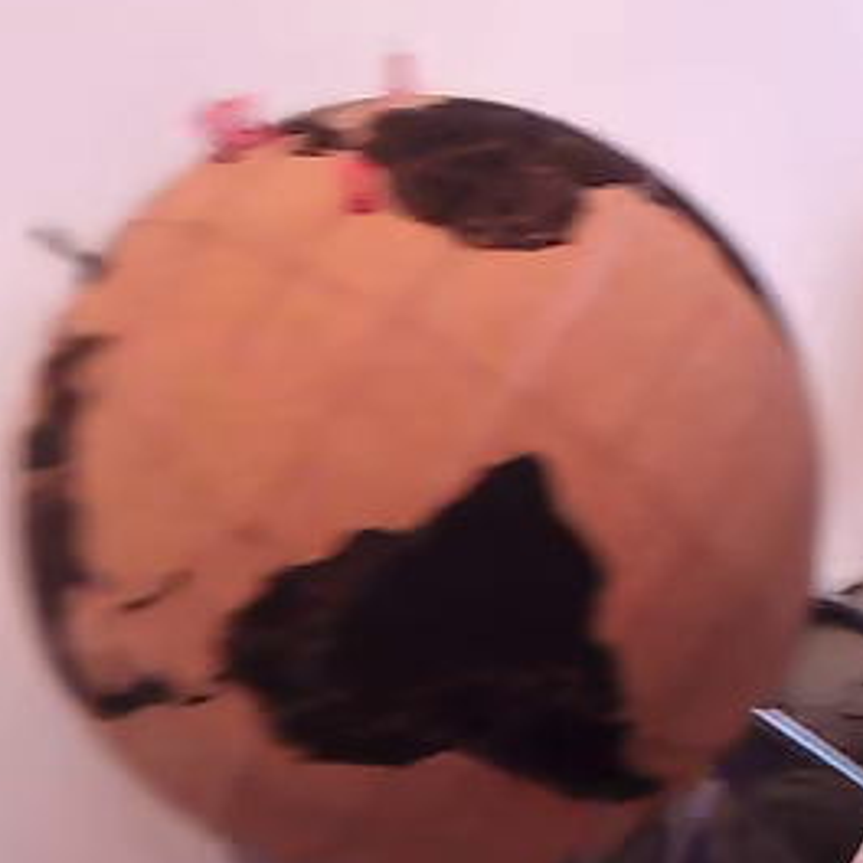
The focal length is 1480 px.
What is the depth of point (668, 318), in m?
0.407
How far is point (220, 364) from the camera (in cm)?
38.2
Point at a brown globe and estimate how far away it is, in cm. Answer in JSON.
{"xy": [416, 469], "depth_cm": 37.3}
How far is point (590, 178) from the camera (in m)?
0.418
